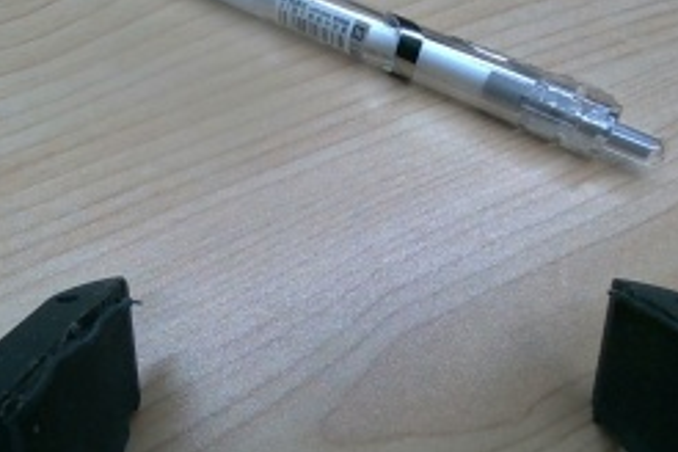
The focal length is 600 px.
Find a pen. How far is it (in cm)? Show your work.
Location: (533, 97)
Opposite edges: (384, 71), (406, 20)
Apparent span = √((406 − 384)² + (71 − 20)²) = 56 px
Physical span ≈ 1.2 cm
Distance from the camera = focal length × physical span ÷ apparent span = 600 × 1.2 ÷ 56 = 12.9 cm
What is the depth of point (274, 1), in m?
0.140
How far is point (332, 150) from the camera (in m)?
0.127
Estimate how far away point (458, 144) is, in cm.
12.8
